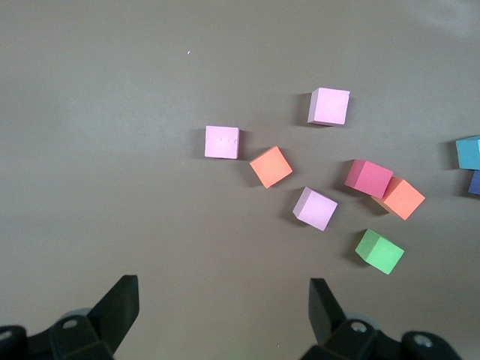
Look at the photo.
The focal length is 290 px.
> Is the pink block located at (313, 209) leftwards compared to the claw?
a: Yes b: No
b: No
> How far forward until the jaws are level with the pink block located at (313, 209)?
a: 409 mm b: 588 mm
a: 409 mm
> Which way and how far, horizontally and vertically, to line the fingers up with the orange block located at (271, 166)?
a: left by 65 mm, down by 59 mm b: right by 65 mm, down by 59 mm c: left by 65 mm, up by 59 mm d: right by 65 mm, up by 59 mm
d: right by 65 mm, up by 59 mm
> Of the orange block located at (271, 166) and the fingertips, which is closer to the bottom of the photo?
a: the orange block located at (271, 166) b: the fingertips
b: the fingertips
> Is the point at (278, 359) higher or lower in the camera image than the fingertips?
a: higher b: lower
b: lower
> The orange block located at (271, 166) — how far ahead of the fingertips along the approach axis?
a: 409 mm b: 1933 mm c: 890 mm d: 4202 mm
a: 409 mm
